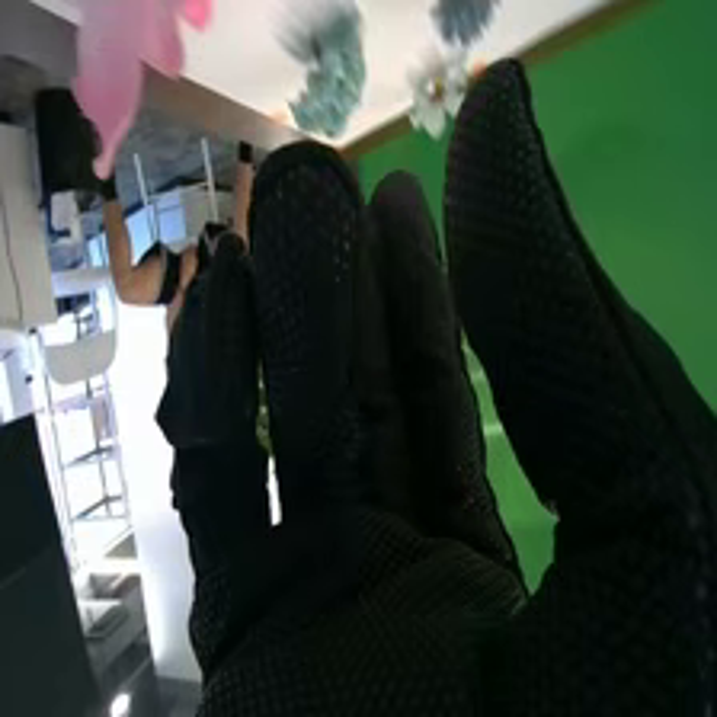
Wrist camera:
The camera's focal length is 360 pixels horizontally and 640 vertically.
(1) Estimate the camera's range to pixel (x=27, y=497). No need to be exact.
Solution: approximately 27 inches
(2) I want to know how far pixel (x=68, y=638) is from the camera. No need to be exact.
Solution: approximately 28 inches
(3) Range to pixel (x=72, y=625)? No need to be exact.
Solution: approximately 28 inches
